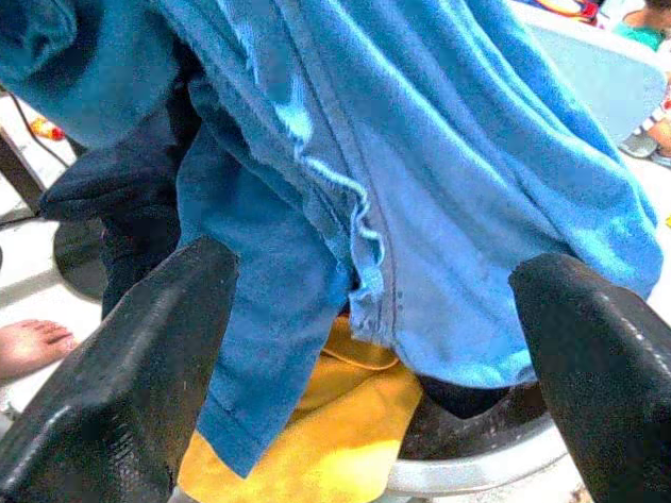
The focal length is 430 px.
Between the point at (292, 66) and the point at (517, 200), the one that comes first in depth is the point at (292, 66).
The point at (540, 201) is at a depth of 0.176 metres.
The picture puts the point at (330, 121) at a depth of 0.158 metres.
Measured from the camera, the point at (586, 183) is 0.174 metres away.
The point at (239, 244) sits 0.181 metres from the camera.
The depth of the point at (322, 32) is 0.144 metres.
